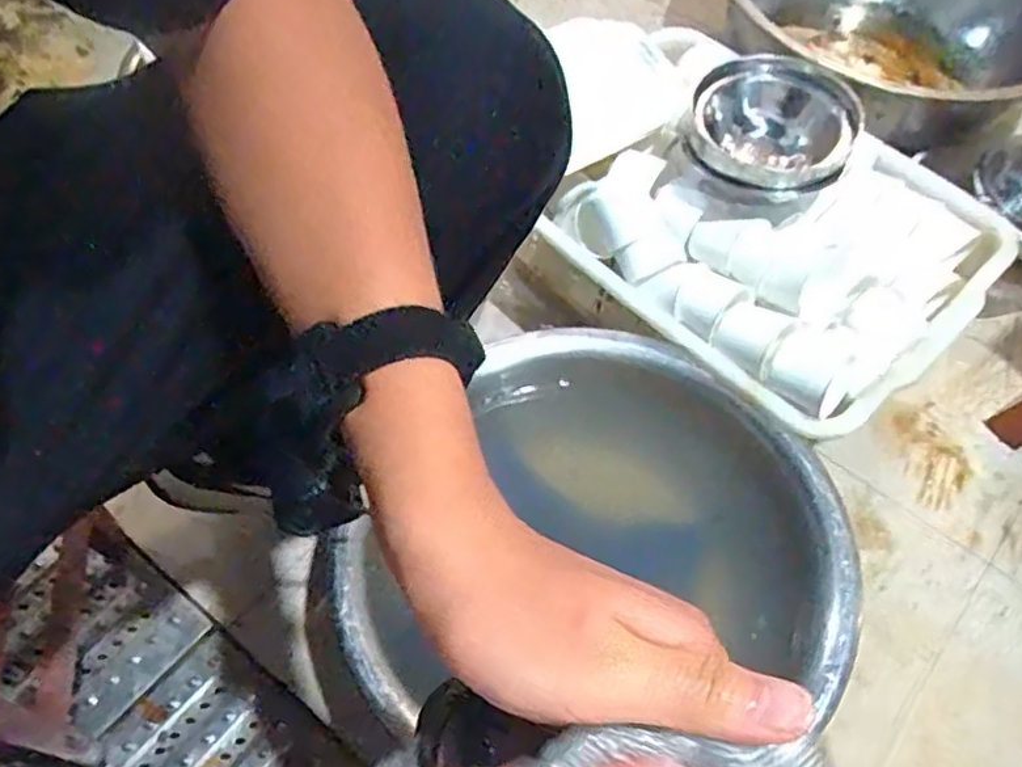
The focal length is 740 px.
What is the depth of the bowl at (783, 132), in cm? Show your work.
Endpoints: (678, 125), (865, 125)
Actual size ≈ 19.6 cm
Size in the image = 865 - 678 = 187 px
Depth = focal length · actual size / size in the image = 740 · 19.6 / 187 = 77.6 cm
